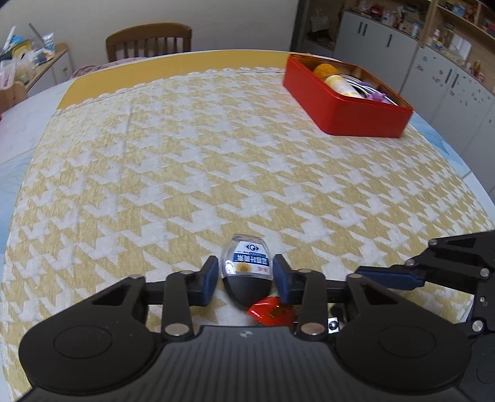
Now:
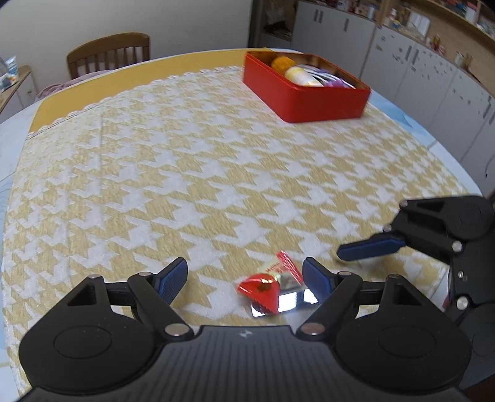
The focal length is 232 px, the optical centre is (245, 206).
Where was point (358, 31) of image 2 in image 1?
[400, 48]
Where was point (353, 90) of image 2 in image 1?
[395, 107]
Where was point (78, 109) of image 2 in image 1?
[110, 92]
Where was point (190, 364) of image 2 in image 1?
on the gripper
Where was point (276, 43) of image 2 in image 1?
[319, 51]
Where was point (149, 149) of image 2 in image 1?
[177, 142]
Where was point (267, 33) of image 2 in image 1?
[310, 40]
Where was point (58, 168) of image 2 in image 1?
[80, 149]
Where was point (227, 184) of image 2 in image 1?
[254, 191]
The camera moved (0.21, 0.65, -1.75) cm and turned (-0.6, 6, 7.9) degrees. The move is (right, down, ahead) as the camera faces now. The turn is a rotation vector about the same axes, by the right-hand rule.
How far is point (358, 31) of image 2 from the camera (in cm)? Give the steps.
Same point in image 1: (400, 48)
Lens distortion: too large to triangulate
Estimated depth ≈ 152.1 cm
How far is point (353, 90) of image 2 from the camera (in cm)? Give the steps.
Same point in image 1: (395, 107)
Lens distortion: too large to triangulate
Estimated depth ≈ 31.7 cm
